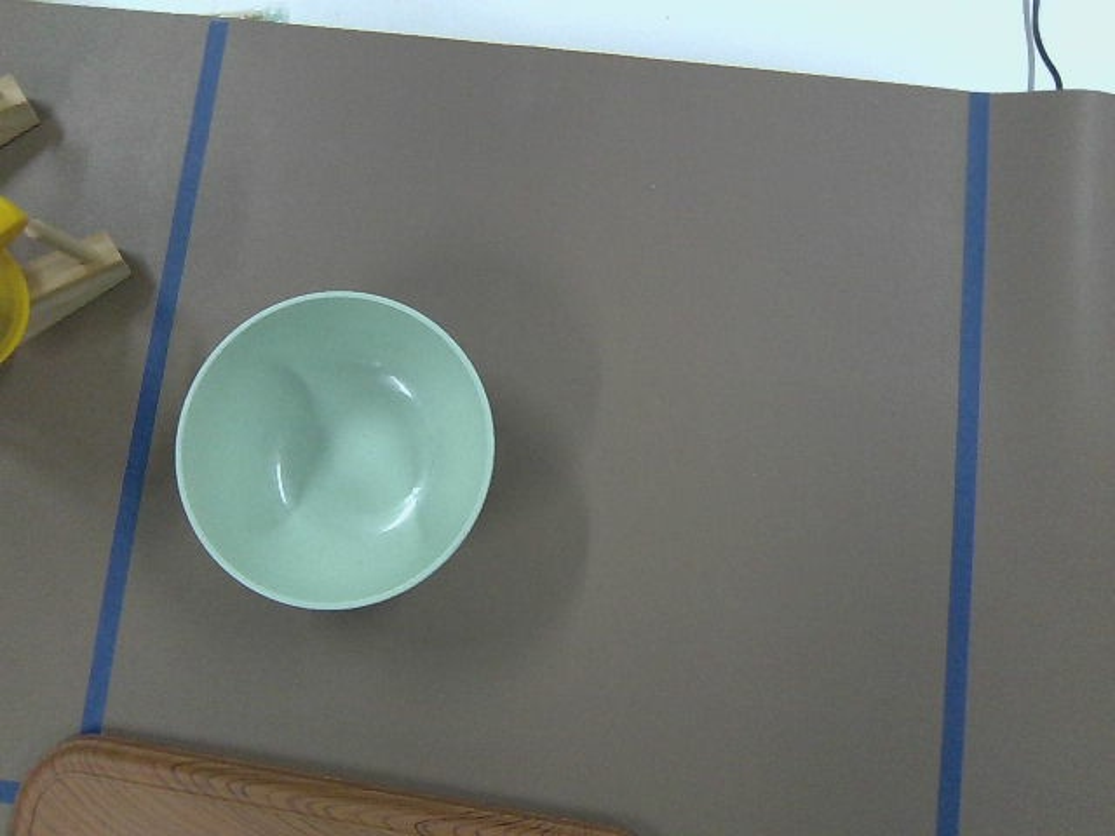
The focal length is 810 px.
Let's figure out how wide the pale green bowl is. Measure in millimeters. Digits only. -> 133
